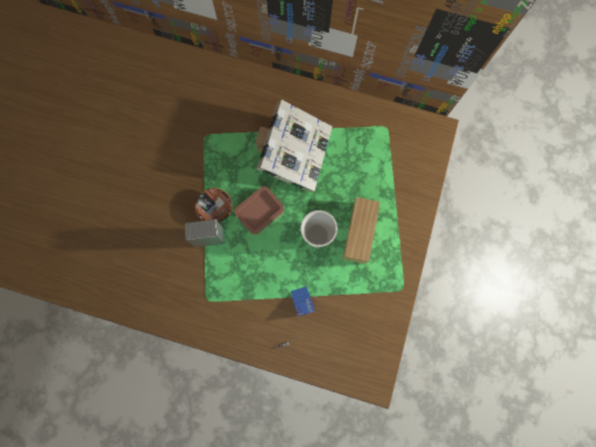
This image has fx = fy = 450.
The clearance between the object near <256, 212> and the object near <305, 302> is 16.0 cm.
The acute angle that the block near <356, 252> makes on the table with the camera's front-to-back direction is 10°.
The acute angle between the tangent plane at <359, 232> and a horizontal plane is 0°.
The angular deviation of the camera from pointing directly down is 12°.
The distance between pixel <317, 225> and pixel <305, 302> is 18.9 cm.
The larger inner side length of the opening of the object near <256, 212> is 8.7 cm.
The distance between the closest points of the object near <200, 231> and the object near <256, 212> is 4.3 cm.
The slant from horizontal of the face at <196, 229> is 0°.
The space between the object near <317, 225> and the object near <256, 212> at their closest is 7.0 cm.
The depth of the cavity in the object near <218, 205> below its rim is 1.8 cm.
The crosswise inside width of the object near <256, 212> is 6.4 cm.
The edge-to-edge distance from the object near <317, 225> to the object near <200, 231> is 18.5 cm.
